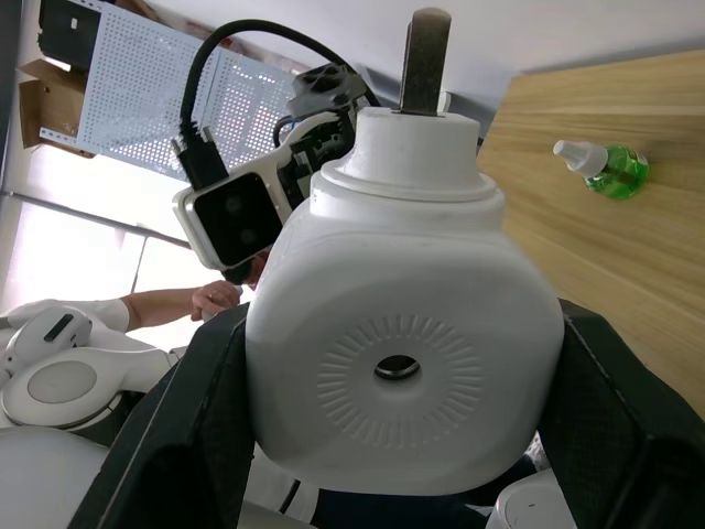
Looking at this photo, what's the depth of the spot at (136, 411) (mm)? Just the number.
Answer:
62
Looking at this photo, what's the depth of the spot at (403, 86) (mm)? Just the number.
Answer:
77
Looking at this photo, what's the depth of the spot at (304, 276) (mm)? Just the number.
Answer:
69
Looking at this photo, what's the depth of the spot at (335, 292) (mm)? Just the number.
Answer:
69
